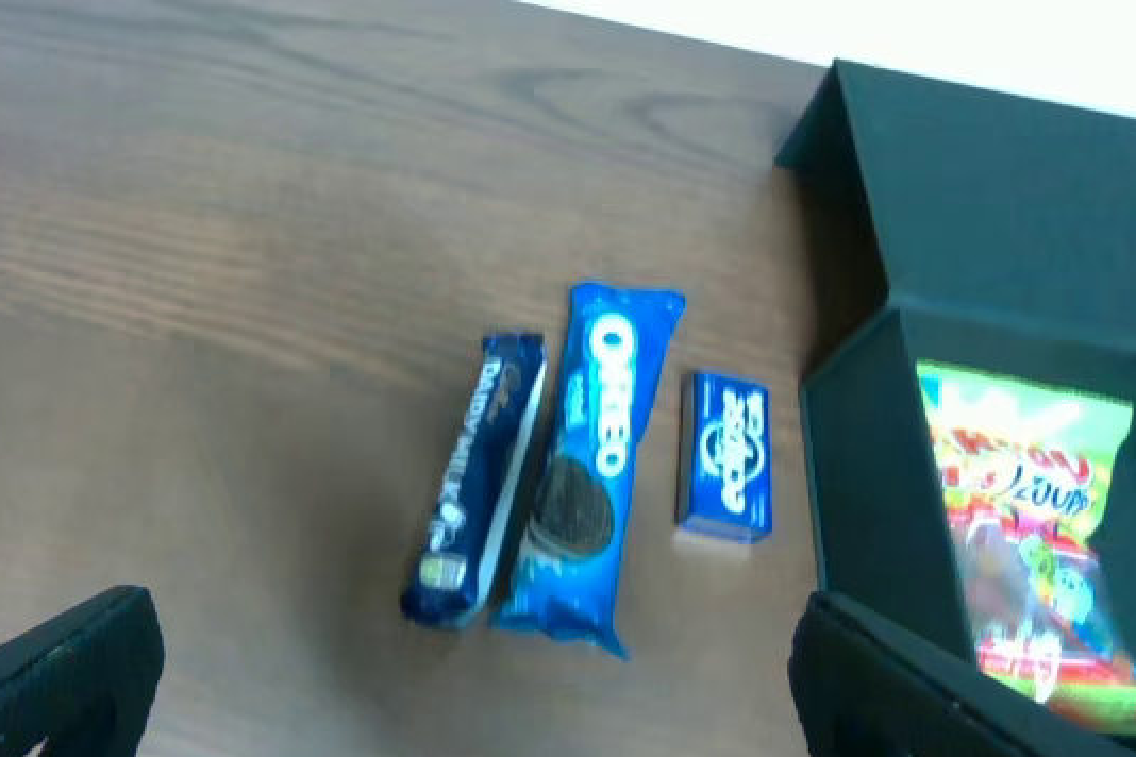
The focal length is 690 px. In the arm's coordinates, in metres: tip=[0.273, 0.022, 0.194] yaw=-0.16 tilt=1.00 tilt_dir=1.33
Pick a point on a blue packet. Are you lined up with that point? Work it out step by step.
Blue packet: at (624, 320)
Where the gripper would land, going straight down: (400, 733)
Error right in the image ≈ 0.096 m
Error up in the image ≈ 0.179 m
Image right, in the arm's axes = (cos(yaw), sin(yaw)) = (cos(-0.16), sin(-0.16)) = (0.987, -0.159)
Image up, in the arm's axes = (-sin(yaw), cos(yaw)) = (0.159, 0.987)
Move = error right × image right + error up × image up = 0.096 × (0.987, -0.159) + 0.179 × (0.159, 0.987) = (0.123, 0.161) m
Target = tip + move = (0.273, 0.022) + (0.123, 0.161) = (0.396, 0.183) m
Length of the move = √(0.123² + 0.161²) = 0.203 m
Lined up (within 0.02 m)? 0.203 ≥ 0.02, so no
